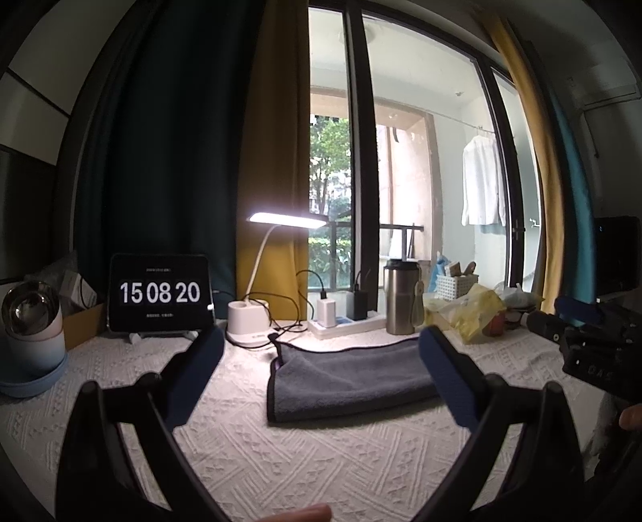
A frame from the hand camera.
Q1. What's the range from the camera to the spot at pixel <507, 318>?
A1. Looks like 463 mm.

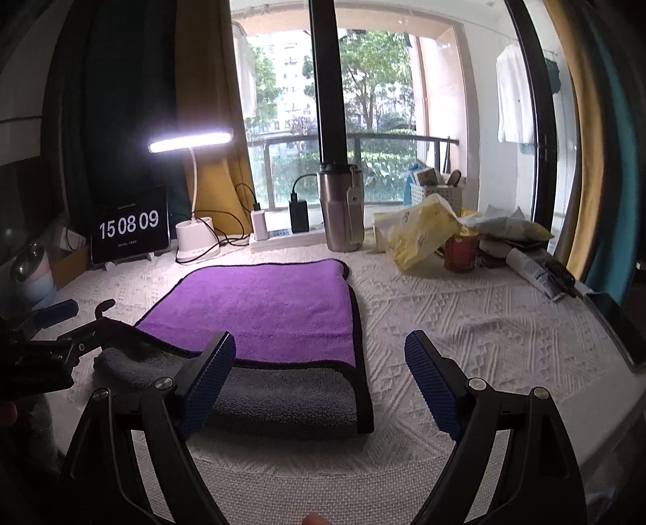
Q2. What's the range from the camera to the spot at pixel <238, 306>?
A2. Looks like 312 mm.

